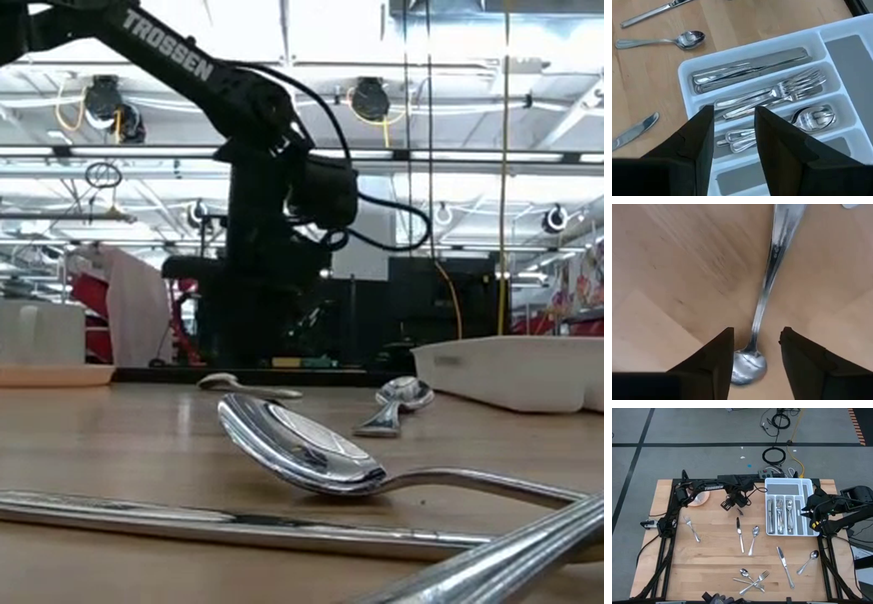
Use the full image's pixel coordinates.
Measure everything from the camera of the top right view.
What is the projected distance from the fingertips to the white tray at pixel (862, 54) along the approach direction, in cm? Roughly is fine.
About 32 centimeters

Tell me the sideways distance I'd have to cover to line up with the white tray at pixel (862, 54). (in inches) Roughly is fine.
11 inches to the right

